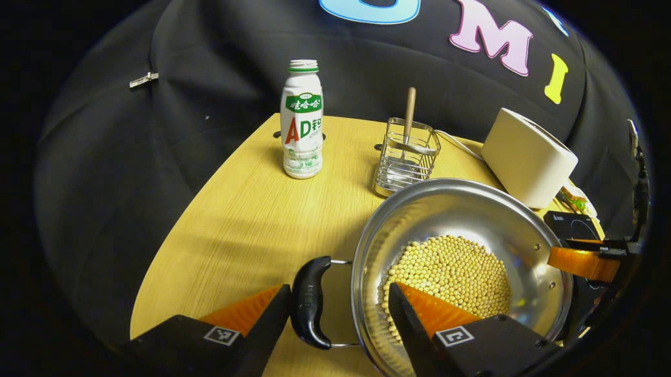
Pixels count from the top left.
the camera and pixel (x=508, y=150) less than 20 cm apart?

No.

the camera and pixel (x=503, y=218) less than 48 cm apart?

Yes.

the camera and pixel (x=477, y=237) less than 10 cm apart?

No.

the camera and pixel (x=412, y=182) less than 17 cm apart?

No.

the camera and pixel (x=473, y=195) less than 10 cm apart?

No.

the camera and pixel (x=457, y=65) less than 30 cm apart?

No.

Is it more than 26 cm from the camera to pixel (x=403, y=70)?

Yes.

